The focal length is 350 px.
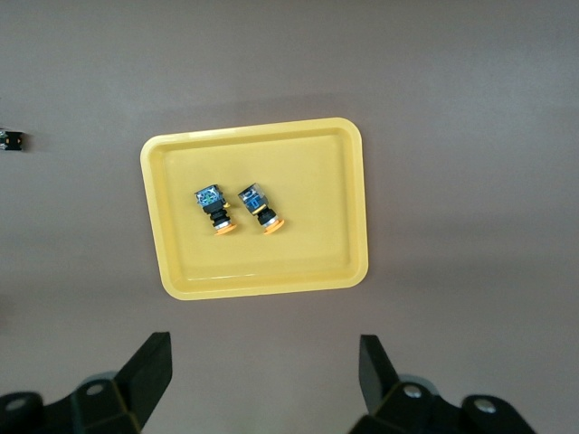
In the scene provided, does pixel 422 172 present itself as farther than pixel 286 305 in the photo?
No

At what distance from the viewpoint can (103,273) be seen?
594mm

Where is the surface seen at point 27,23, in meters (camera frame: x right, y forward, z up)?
(-0.393, 0.518, 0.291)

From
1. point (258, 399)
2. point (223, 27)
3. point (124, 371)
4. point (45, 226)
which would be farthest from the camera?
point (258, 399)

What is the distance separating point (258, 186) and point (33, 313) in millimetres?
463

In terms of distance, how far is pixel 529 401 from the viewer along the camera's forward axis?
62.1cm

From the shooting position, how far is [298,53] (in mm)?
517

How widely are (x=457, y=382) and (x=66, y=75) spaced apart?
824 millimetres

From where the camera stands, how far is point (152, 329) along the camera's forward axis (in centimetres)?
61.3

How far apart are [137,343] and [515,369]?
66.8 centimetres

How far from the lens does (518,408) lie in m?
0.623

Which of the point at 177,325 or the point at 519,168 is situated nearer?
the point at 519,168

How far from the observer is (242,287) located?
56.8 cm

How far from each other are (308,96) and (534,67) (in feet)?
1.102

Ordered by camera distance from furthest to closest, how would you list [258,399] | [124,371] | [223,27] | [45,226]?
[258,399], [45,226], [223,27], [124,371]

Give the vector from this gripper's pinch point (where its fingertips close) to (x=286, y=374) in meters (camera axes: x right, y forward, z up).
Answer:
(0.001, 0.459, -0.220)

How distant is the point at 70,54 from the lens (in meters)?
0.525

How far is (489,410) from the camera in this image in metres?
0.095

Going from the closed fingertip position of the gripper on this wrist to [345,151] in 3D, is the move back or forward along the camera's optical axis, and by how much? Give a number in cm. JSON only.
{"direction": "forward", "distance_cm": 37.6}

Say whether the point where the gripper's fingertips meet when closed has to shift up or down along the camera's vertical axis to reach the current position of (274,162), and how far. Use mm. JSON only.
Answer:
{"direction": "up", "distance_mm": 148}

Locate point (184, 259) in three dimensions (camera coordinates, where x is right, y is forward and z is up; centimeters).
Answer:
(-18.0, 58.5, -7.0)

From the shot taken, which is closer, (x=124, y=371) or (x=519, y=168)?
(x=124, y=371)

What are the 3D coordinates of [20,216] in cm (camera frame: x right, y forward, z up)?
(-45.3, 57.8, 0.3)

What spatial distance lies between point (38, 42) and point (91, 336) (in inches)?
19.13

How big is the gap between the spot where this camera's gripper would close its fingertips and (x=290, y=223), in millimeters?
408

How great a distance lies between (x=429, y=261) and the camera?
57.5 centimetres

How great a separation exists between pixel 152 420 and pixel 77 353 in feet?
0.613
